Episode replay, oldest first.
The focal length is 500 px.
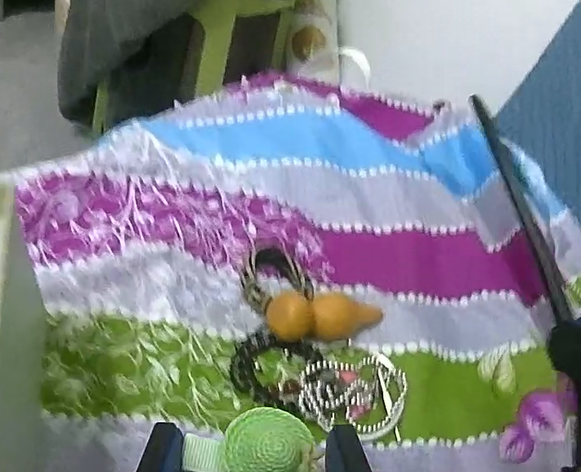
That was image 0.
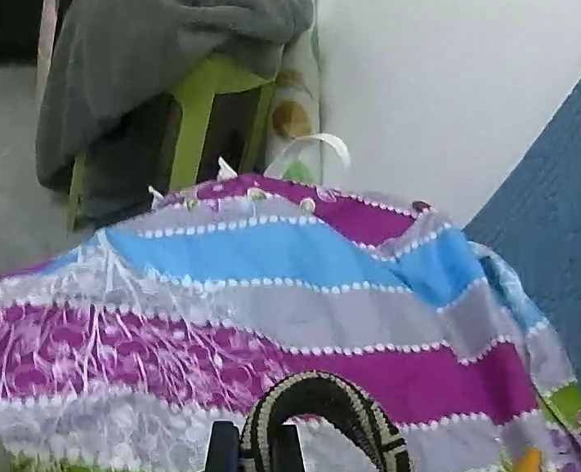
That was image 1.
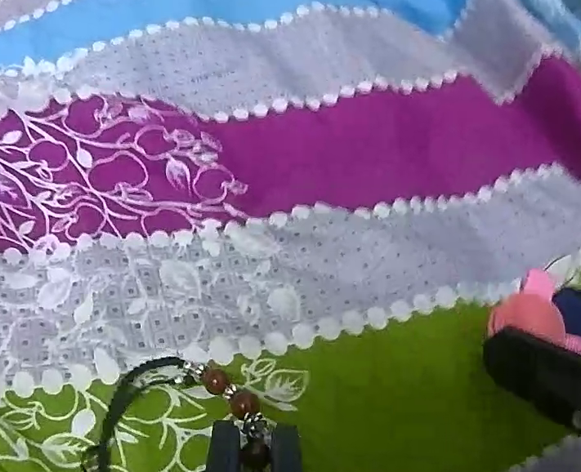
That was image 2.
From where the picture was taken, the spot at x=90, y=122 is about 7.1 inches away.
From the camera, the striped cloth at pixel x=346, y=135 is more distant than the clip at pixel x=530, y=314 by 3.0 inches.
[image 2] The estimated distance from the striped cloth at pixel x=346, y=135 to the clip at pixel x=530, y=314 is 4.4 inches.
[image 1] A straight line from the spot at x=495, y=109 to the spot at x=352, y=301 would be 12.0 inches long.
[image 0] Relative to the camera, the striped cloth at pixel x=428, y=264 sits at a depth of 15.0 inches.
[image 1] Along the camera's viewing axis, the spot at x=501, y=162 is 20.9 inches out.
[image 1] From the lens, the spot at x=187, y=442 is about 10.9 inches away.
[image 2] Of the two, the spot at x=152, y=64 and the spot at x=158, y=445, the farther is the spot at x=152, y=64.
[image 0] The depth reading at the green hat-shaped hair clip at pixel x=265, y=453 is 4.4 inches.
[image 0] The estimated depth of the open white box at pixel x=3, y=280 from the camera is 6.0 inches.
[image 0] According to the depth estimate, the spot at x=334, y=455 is 4.2 inches from the camera.
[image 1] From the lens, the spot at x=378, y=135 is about 29.6 inches away.
